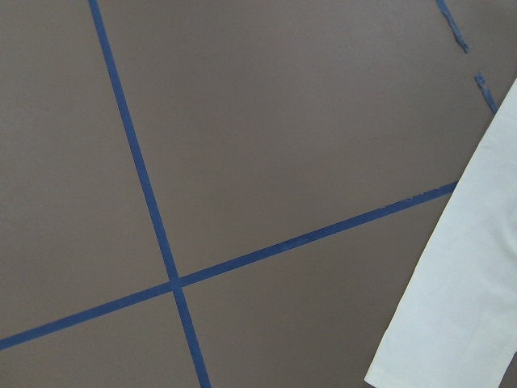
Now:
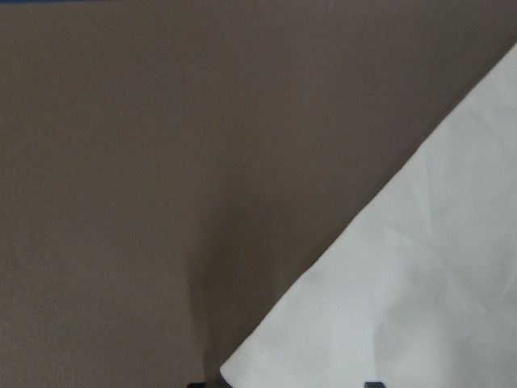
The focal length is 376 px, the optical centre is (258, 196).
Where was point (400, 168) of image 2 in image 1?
[410, 278]
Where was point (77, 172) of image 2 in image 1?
[293, 310]
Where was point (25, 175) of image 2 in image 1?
[276, 315]
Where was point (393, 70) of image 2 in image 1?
[394, 243]
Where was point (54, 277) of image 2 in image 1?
[293, 352]
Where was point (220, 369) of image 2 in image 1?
[364, 379]
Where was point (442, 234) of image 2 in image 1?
[438, 301]
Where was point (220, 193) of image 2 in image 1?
[344, 306]
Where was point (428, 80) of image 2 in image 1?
[409, 242]
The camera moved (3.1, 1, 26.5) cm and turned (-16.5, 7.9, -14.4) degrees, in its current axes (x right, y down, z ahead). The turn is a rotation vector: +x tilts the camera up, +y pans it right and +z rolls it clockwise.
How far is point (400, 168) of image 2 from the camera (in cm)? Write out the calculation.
In image 1: (410, 278)
Lens distortion: small
With the camera's turn undone = (410, 278) rotated by (16.5, -7.9, 14.4) degrees = (339, 195)
Disparity in x = 339 - 400 = -61 px
Pixels from centre = 339 - 258 = 81 px
Depth = (focal length * move right - pixels from centre * move ahead) / disparity = (376 * 3.1 - 81 * 26.5) / (-61) = (1165.6 - 2146.5) / (-61) = -980.9 / (-61) = 16.1 cm
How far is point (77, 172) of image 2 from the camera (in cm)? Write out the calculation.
In image 1: (293, 310)
Lens distortion: small
With the camera's turn undone = (293, 310) rotated by (16.5, -7.9, 14.4) degrees = (226, 198)
Disparity in x = 226 - 77 = 149 px
Pixels from centre = 226 - 258 = -32 px
Depth = (focal length * move right - pixels from centre * move ahead) / disparity = (376 * 3.1 - (-32) * 26.5) / 149 = (1165.6 - (-848)) / 149 = 2013.6 / 149 = 13.5 cm
